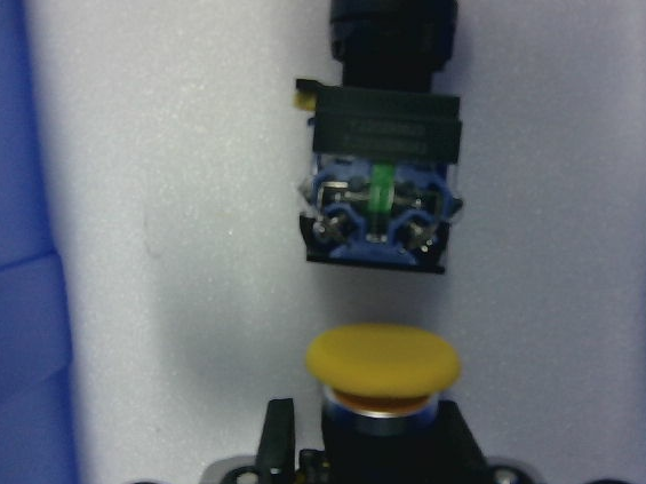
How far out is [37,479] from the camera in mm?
141

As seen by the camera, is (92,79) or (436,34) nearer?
(436,34)

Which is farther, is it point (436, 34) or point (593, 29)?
point (593, 29)

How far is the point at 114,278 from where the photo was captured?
15.3 cm

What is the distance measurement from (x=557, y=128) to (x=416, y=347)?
71 millimetres

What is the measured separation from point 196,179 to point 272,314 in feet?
0.145

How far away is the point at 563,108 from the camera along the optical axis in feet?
0.471

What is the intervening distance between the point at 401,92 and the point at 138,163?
76mm

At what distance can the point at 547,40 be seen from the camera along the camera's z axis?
141 millimetres

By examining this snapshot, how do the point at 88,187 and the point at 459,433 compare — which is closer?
the point at 459,433

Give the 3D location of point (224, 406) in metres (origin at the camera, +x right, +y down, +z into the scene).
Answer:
(-0.029, 0.049, 0.158)

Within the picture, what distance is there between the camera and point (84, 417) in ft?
0.522

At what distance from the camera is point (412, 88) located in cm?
11.8

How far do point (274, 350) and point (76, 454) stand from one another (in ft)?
0.224

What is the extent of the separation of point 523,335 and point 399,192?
65 millimetres

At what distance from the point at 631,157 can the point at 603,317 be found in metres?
0.046

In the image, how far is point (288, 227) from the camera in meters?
0.150

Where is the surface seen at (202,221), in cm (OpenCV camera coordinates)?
(-3.4, -0.6, 15.1)

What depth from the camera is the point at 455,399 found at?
0.156 meters

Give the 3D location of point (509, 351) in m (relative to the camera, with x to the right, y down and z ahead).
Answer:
(0.054, 0.032, 0.154)

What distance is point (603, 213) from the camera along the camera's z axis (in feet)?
0.484
